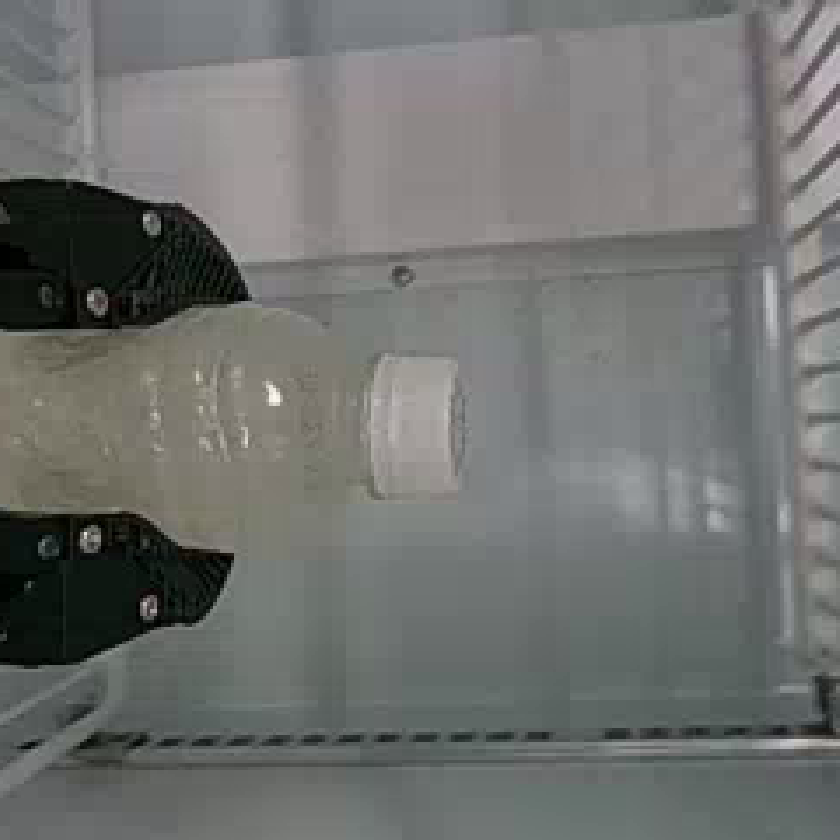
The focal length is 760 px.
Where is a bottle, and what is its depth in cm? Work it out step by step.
Location: (208, 421)
Edge pixels: (147, 331), (165, 530)
Apparent span = √((165 − 147)² + (530 − 331)²) = 200 px
True span ≈ 4.0 cm
Depth = focal length × true span / apparent span = 760 × 4.0 / 200 = 15.2 cm
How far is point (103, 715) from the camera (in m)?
0.293
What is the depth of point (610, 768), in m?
0.258
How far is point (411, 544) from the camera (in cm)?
32.8
